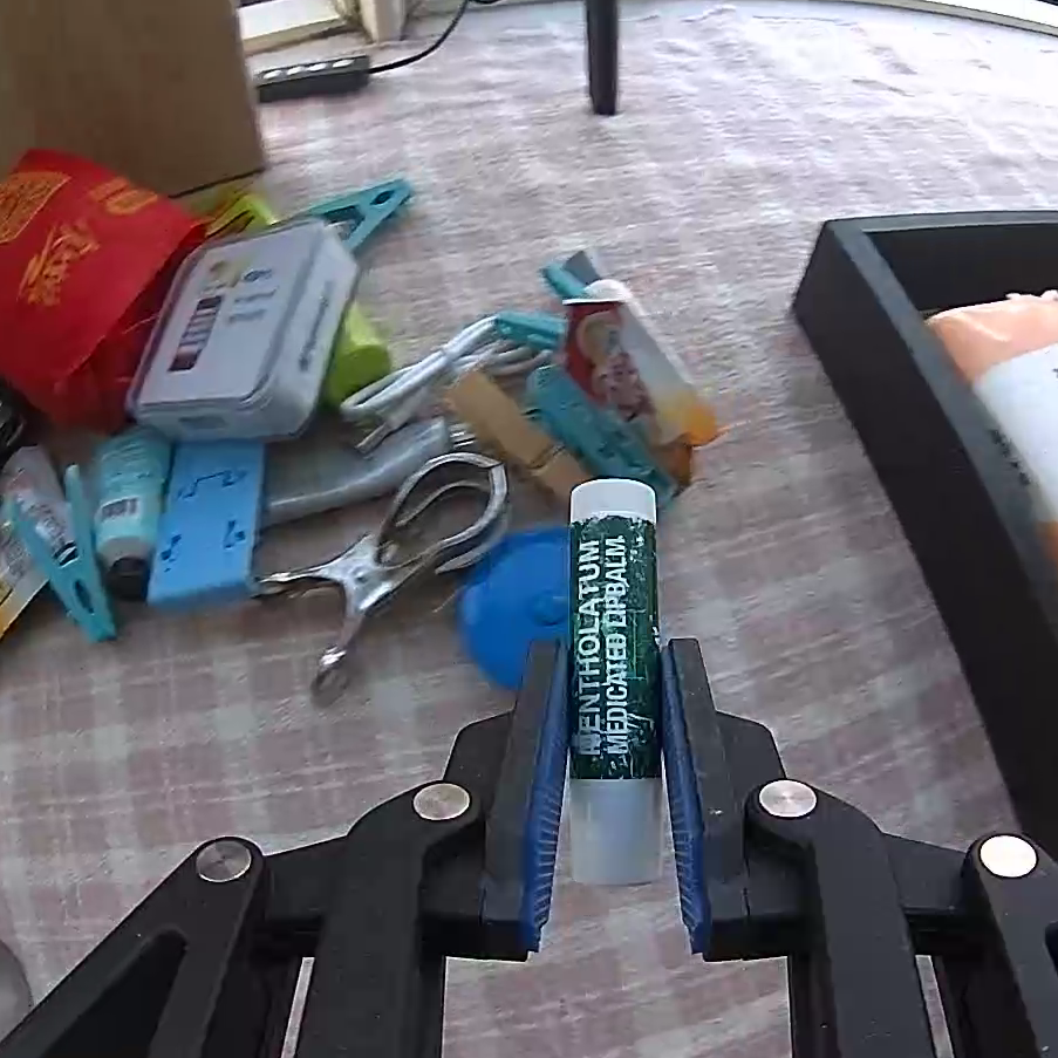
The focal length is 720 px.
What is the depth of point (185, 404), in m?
0.187
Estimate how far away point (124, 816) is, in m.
0.160
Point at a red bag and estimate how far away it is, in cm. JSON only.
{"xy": [43, 277], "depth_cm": 17.7}
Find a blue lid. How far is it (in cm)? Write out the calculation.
Position in the image: (512, 605)
Edge pixels: (513, 533), (513, 687)
Apparent span = 687 − 533 = 154 px
True span ≈ 4.4 cm
Distance = focal length × true span ÷ apparent span = 720 × 4.4 ÷ 154 = 20.6 cm
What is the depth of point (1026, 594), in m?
0.174
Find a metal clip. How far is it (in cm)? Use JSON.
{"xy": [407, 546], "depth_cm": 19.6}
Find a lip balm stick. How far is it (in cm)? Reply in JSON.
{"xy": [614, 652], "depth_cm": 11.3}
